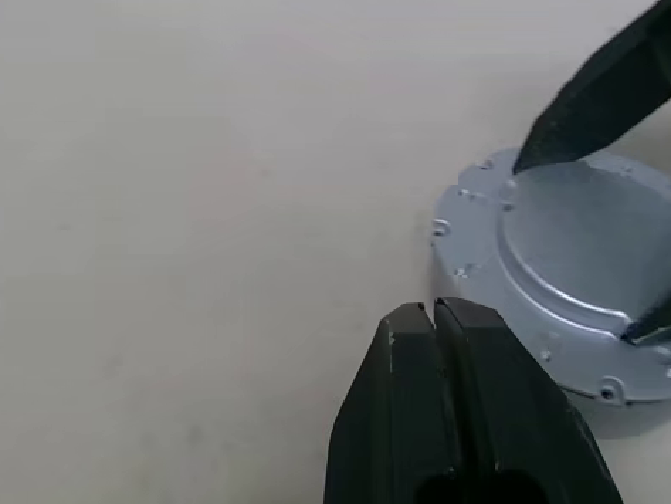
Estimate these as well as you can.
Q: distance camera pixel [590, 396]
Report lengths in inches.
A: 4.9
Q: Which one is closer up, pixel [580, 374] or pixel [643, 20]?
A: pixel [580, 374]
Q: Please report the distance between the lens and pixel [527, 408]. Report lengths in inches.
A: 2.6
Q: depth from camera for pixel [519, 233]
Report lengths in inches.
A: 5.9
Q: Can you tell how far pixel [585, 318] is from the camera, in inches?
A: 5.3
